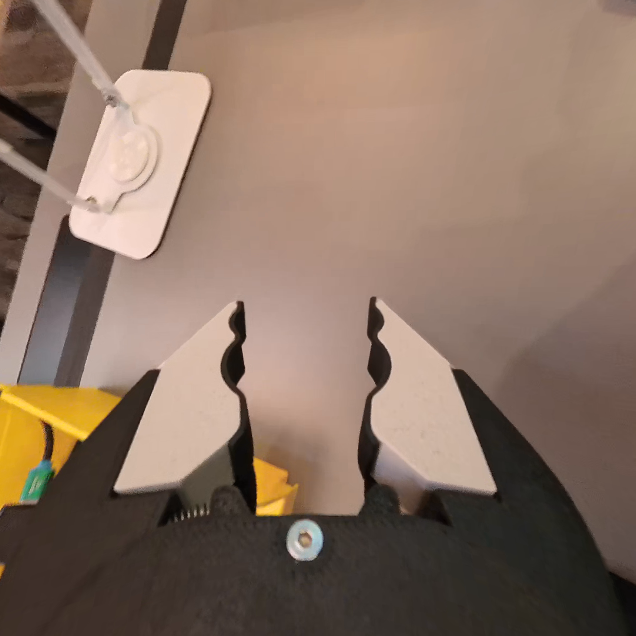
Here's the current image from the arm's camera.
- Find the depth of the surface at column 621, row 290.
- 0.214 meters
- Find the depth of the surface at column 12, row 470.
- 0.284 meters
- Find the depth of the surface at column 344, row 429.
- 0.256 meters
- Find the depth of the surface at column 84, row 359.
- 0.362 meters
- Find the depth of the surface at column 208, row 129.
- 0.347 meters
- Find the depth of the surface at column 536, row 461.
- 0.065 meters
